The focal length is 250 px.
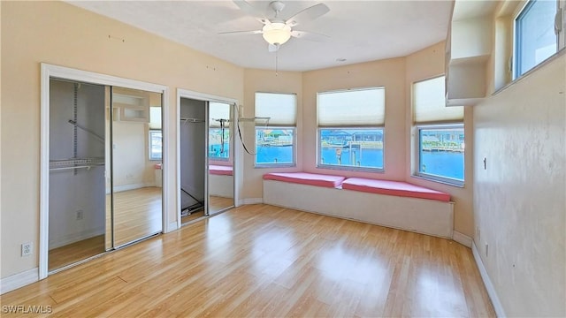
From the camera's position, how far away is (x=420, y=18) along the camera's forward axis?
2.90m

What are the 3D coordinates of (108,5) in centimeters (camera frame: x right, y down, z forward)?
(-184, -162, 267)

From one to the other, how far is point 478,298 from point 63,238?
454 cm

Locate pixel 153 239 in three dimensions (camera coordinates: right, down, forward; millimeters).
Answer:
(-1764, 1102, 3455)

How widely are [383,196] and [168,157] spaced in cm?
332

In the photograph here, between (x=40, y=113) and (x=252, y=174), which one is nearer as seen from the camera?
(x=40, y=113)

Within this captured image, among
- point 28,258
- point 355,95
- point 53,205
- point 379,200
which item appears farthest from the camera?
point 355,95

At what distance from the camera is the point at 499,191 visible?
2.02m

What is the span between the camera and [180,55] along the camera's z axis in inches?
149

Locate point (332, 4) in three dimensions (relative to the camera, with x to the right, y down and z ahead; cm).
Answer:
(51, -159, 262)

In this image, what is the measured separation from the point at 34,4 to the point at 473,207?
5156 mm

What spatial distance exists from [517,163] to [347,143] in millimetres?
3417

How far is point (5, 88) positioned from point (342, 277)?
3514 mm

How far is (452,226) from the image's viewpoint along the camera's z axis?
3.44m

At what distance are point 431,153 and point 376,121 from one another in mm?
1088

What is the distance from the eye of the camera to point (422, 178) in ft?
13.2

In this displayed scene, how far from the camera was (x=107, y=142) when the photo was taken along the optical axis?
311 centimetres

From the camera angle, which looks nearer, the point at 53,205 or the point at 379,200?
the point at 53,205

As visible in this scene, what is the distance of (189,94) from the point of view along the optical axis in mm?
3955

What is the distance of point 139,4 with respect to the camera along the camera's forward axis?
267 centimetres

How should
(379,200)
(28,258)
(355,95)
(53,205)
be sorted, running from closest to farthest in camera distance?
(28,258)
(53,205)
(379,200)
(355,95)

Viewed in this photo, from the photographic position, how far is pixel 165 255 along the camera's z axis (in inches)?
117
